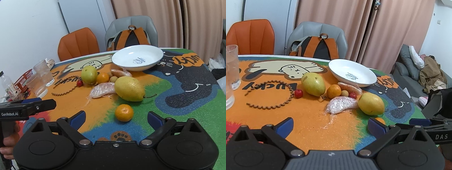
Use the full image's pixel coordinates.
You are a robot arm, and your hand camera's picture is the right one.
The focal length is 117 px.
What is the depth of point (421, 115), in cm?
37.5
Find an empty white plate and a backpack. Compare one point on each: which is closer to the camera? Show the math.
Empty white plate: pixel (352, 73), depth ~ 50.6 cm
Backpack: pixel (316, 46), depth ~ 77.5 cm
Comparison: 50.6 < 77.5
Answer: empty white plate
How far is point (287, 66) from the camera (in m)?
0.442
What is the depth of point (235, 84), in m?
0.267
